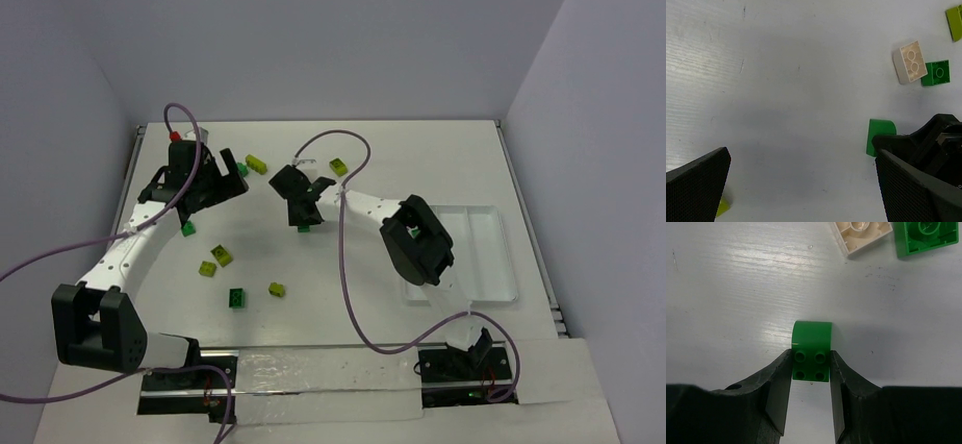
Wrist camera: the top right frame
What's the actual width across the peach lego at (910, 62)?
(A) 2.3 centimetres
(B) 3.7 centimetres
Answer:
(B)
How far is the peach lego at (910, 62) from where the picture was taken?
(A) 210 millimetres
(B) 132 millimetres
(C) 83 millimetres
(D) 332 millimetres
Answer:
(D)
